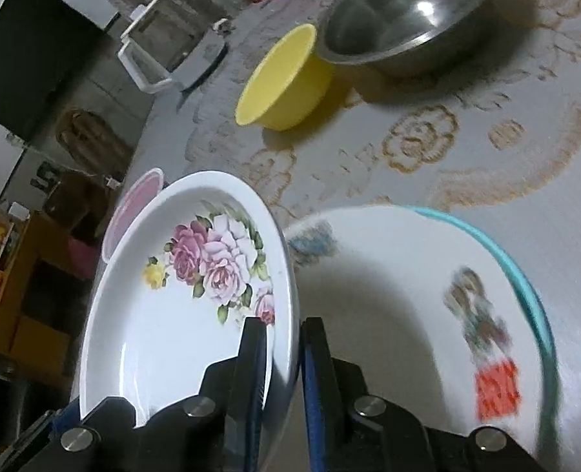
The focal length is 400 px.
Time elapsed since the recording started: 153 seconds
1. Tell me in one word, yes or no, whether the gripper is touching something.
Yes
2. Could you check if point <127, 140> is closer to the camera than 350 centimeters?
Yes
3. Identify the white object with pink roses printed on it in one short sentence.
It is a plate.
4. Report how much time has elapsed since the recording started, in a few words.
153 seconds
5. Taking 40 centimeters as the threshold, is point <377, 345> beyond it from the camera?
No
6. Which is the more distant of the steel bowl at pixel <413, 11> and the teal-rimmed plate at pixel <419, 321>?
Given the steel bowl at pixel <413, 11> and the teal-rimmed plate at pixel <419, 321>, the farther one from the lens is the steel bowl.
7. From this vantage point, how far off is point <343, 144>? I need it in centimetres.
In this image, the depth of point <343, 144> is roughly 30.4 centimeters.
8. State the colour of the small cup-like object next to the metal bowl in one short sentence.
The small cup-like object is yellow.
